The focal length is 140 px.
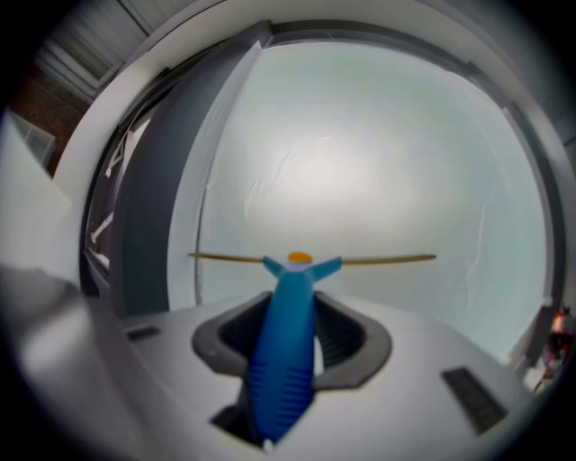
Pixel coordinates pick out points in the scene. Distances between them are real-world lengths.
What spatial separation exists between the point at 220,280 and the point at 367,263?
213 millimetres

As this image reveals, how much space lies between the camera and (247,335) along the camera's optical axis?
0.238ft

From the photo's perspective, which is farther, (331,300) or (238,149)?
(238,149)

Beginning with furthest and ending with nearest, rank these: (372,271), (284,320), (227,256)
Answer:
(227,256)
(372,271)
(284,320)

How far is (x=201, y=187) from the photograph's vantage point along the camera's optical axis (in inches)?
8.30

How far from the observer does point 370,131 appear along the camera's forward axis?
0.184 m

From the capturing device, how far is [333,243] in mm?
169

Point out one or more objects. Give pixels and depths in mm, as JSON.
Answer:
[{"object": "blue handle", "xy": [286, 342], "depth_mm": 66}, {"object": "blade", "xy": [379, 260], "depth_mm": 155}]

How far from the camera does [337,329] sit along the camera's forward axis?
71mm

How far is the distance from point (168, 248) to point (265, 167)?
0.193 m

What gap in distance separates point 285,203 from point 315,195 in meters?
0.043

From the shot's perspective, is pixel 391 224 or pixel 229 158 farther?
pixel 229 158

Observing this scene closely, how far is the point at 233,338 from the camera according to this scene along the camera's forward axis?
0.201ft

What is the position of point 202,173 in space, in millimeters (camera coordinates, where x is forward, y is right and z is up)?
(211, -161, 98)

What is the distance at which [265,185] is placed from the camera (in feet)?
0.647

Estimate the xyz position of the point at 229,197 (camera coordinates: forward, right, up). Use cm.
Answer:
(20.6, -10.0, 4.8)

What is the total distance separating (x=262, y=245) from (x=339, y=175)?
149 mm

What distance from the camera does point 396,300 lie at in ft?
0.468
